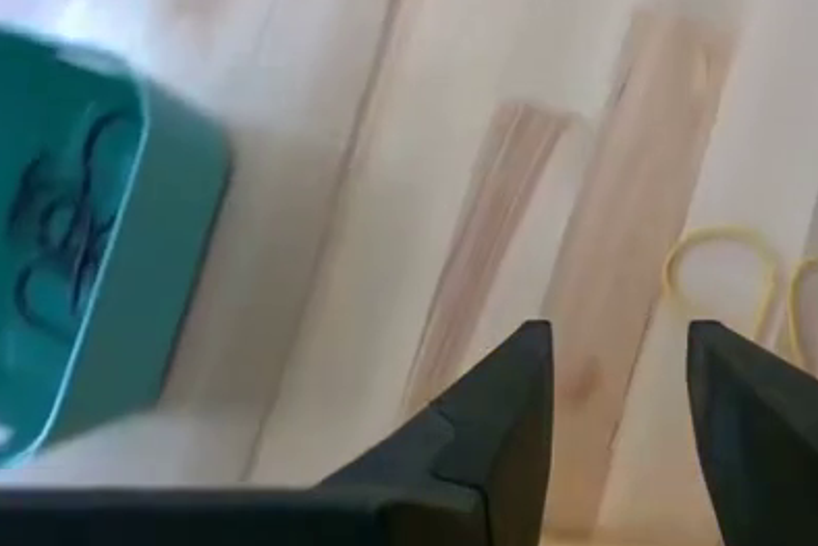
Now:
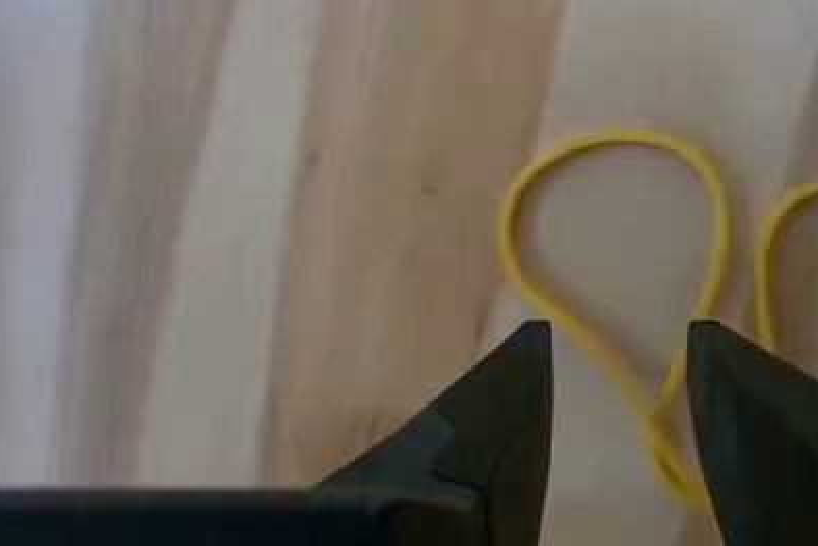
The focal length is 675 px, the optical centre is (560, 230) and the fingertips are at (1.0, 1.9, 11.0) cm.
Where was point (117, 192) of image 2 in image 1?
[469, 247]
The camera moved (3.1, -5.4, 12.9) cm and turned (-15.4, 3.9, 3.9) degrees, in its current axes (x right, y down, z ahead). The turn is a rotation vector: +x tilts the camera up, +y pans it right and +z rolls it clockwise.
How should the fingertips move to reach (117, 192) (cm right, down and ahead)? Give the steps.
In image 1: (469, 247)
Lens distortion: small
Corrected for the turn = (469, 247) rotated by (15.4, -3.9, -3.9) degrees = (413, 70)
Parallax in x = 413 - 117 = 296 px
Pixels from centre = 413 - 560 = -147 px
Depth = (focal length · move right - pixels from centre · move ahead) / parallax = (675 · 3.1 - (-147) · 12.9) / 296 = (2092.5 - (-1896.3)) / 296 = 3988.8 / 296 = 13.5 cm
Right of the camera = (x - centre x) · depth / focal length = (117 - 560) · 13.5 / 675 = -8.9 cm
Down from the camera = (y - centre y) · depth / focal length = (192 - 230) · 13.5 / 675 = -0.8 cm
Offset = (right, down, depth) - fingertips = (-8.9, -0.8, 13.5) - (1.0, 1.9, 11.0) = (-9.9, -2.7, 2.5) cm
If I closed now, would that point be between the fingertips? no
